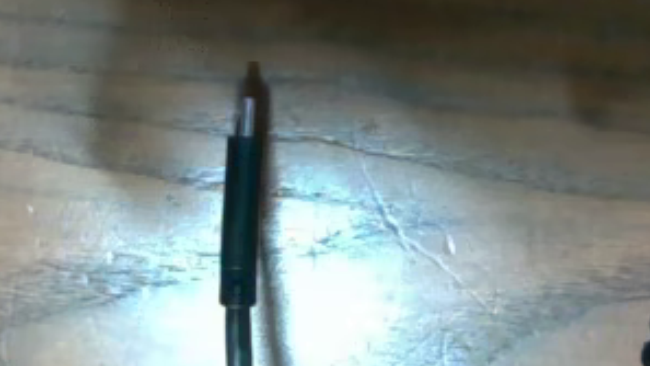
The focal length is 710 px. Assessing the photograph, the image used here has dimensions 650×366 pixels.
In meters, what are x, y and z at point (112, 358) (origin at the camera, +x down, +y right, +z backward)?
(0.036, -0.045, -0.150)

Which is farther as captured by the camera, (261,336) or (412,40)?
(261,336)

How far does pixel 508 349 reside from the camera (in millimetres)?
144

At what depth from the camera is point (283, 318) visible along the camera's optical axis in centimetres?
14.5

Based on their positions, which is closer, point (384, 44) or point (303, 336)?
point (384, 44)

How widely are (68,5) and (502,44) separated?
79mm

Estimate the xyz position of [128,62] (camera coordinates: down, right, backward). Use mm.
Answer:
(-22, -37, -129)

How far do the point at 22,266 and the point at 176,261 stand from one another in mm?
33

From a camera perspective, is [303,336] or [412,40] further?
[303,336]

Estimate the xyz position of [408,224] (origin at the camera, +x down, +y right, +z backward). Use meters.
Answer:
(0.007, 0.015, -0.137)

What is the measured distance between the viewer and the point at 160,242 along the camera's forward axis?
14.1cm

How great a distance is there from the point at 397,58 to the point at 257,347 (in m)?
0.065

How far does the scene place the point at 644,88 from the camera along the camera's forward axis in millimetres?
126

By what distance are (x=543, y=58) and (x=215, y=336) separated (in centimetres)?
8.3

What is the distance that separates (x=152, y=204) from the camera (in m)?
0.138

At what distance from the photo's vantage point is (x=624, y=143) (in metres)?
0.129

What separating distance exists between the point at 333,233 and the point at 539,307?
0.135 ft

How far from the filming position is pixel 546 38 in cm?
12.4

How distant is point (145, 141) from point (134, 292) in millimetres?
32

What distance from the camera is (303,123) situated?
5.17 inches

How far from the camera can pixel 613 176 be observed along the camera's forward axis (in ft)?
0.432
